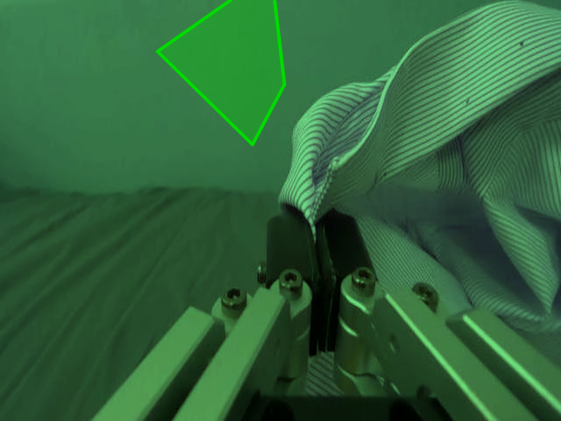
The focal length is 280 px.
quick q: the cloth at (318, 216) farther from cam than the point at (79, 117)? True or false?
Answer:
false
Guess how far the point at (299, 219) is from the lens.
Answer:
126 mm
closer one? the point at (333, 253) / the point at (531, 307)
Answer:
the point at (333, 253)
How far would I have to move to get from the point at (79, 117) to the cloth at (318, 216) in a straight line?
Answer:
749 mm
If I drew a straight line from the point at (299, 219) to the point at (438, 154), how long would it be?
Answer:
77 mm
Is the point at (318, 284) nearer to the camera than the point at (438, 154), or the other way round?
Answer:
the point at (318, 284)
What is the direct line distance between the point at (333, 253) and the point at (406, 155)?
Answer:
58 mm
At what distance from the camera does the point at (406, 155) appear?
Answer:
136 mm
